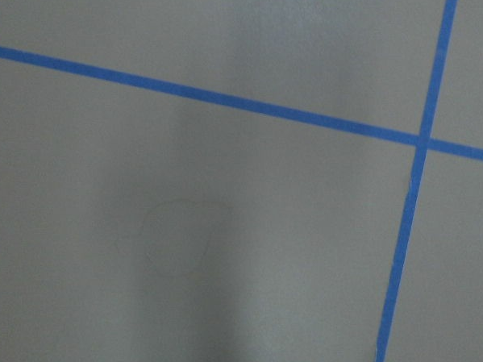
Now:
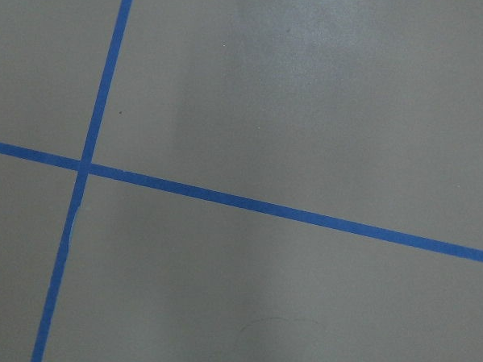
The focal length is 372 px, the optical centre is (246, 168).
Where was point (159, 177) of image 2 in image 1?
[60, 58]
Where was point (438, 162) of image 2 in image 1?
[348, 41]
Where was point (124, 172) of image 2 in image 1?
[23, 53]
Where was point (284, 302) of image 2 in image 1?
[190, 185]
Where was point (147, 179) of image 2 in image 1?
[47, 60]
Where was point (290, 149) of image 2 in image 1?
[196, 28]
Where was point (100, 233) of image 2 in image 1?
[0, 117]
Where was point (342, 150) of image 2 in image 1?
[250, 29]
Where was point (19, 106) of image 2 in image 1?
out of view
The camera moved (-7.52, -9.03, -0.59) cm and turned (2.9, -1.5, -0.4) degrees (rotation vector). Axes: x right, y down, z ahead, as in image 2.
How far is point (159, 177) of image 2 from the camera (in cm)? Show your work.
Same point in image 1: (60, 58)
Lens distortion: small
With the camera's turn undone = (60, 58) rotated by (-2.9, 1.5, 0.4) degrees = (75, 78)
Shift in y = 78 - 177 = -99 px
Pixels from centre = 78 - 168 = -90 px
Depth = (focal length × move down - pixels from centre × move ahead) / shift = (372 × (-9.03) - (-90) × (-0.59)) / (-99) = (-3359.16 - 53.1) / (-99) = -3412.26 / (-99) = 34.5 cm
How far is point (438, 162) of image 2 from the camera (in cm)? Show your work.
Same point in image 1: (348, 41)
Lens distortion: small
With the camera's turn undone = (348, 41) rotated by (-2.9, 1.5, 0.4) degrees = (358, 62)
Shift in y = 62 - 162 = -100 px
Pixels from centre = 62 - 168 = -106 px
Depth = (focal length × move down - pixels from centre × move ahead) / shift = (372 × (-9.03) - (-106) × (-0.59)) / (-100) = (-3359.16 - 62.54) / (-100) = -3421.7 / (-100) = 34.2 cm
